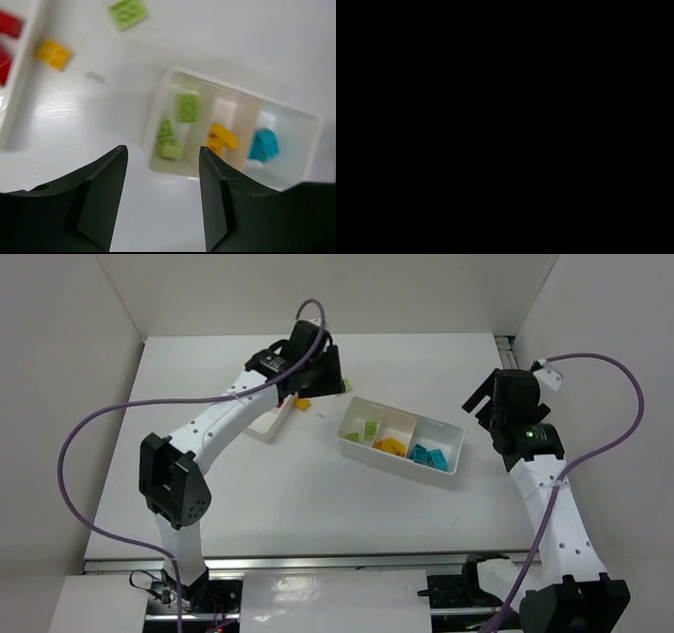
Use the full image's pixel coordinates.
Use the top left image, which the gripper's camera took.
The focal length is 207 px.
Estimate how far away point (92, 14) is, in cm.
29.6
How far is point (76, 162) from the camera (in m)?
0.319
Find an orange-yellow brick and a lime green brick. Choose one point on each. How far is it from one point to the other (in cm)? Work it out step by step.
Orange-yellow brick: at (54, 54), depth ≈ 27.2 cm
Lime green brick: at (127, 12), depth ≈ 29.2 cm
Offset across the image ≈ 11.4 cm
Depth offset = 29.2 - 27.2 = 2.0 cm
Distance = √(offset across the image² + depth offset²) = √(11.4² + 2.0²) = 11.6 cm
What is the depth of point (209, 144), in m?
0.347
